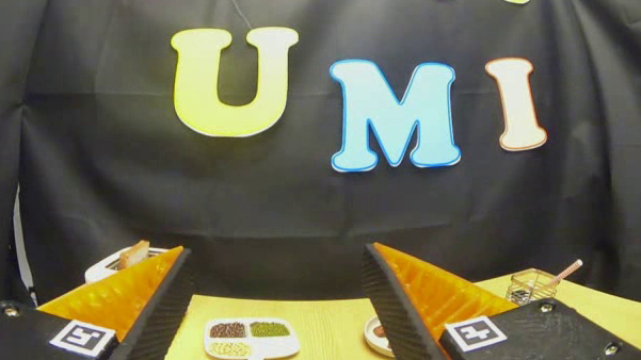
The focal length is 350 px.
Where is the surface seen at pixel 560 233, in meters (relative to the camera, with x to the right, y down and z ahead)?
(0.744, 0.235, 0.892)

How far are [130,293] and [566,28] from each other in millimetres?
1378

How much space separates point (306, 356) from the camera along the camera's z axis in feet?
1.70

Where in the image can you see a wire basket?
[533,285]

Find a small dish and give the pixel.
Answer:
(377,336)

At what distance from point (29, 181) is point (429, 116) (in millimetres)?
1071

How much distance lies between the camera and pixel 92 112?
72.4cm

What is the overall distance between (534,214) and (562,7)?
2.763 feet

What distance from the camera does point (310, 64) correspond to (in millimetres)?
798

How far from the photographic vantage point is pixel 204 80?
760mm

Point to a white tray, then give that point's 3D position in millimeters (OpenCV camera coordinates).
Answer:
[252,340], at (-104, 325, 540)

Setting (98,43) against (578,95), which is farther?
(578,95)

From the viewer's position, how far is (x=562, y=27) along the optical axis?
2.935 ft

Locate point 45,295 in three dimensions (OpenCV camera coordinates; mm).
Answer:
(-763, 448, 736)

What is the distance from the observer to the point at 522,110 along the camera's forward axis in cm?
87.3

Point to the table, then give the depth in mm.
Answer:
[332, 356], 517 mm

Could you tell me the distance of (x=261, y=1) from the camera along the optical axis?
785 millimetres

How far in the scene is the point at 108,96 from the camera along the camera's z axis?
0.73 metres

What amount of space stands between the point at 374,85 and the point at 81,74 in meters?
0.77

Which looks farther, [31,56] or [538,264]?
[538,264]
